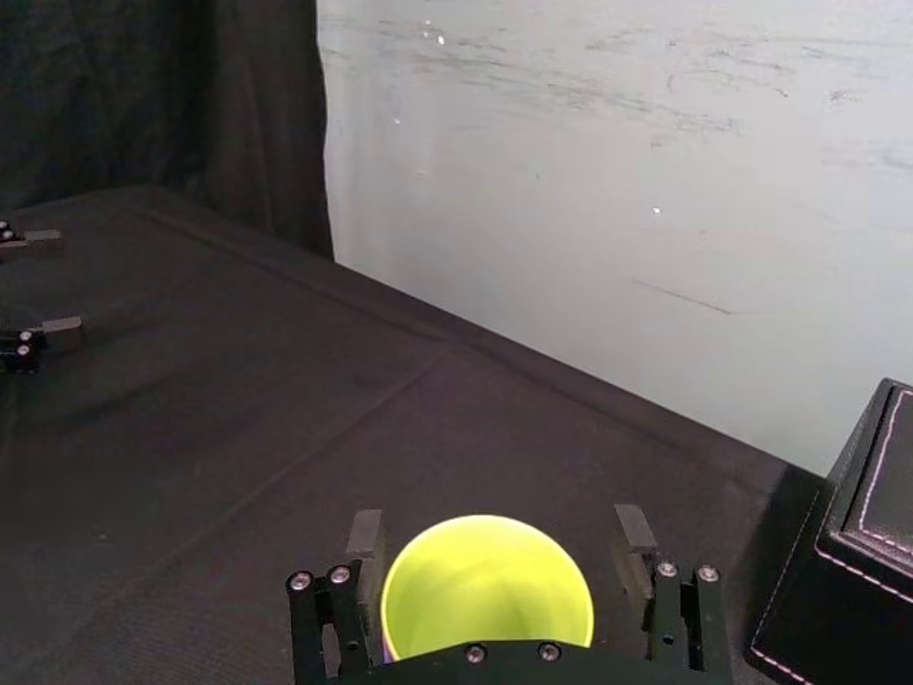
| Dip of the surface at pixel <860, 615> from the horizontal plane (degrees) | 89 |
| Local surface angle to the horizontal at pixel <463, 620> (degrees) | 70 |
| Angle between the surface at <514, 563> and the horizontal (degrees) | 81 |
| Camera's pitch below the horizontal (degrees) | 34 |
